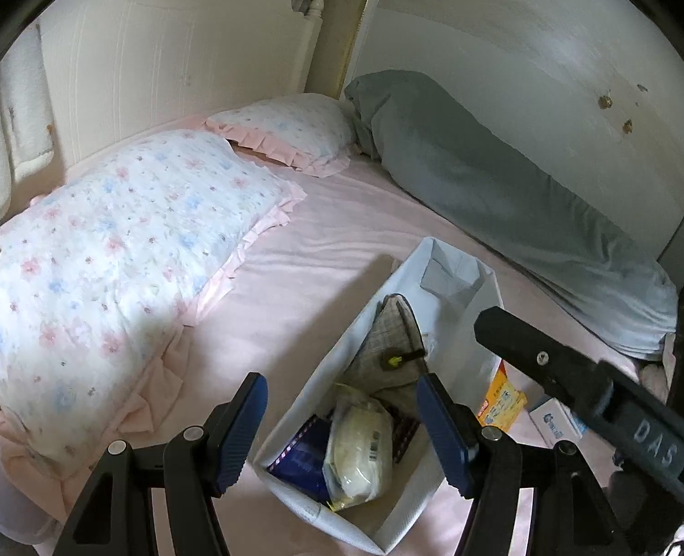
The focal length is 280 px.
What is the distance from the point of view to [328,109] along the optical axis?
0.793 m

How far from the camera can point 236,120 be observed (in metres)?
0.608

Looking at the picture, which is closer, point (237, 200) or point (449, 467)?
point (449, 467)

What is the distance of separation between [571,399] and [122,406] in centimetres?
31.9

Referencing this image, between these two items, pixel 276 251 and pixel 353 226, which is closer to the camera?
pixel 276 251

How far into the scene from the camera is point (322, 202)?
55.1 cm

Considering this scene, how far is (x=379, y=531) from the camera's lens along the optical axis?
0.400ft

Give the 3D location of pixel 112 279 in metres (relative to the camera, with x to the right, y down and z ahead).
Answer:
(-0.257, -0.007, 0.239)

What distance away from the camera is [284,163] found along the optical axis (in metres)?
0.640

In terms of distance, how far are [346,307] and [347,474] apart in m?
0.230

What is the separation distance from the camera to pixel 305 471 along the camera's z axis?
18.5cm

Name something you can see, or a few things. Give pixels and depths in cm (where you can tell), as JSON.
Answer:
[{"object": "white fabric bin", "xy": [456, 280], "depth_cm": 36.6}, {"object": "headboard", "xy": [164, 79]}, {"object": "floral pillow", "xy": [118, 244], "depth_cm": 26.8}]

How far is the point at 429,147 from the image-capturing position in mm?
615

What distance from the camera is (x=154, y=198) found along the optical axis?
33.1 cm

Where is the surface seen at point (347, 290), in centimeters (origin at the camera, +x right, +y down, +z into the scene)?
(0.7, 1.7, 39.1)

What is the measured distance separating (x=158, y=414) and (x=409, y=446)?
25.4 centimetres

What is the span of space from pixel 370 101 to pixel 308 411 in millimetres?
803

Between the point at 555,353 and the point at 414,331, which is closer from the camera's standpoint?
the point at 555,353
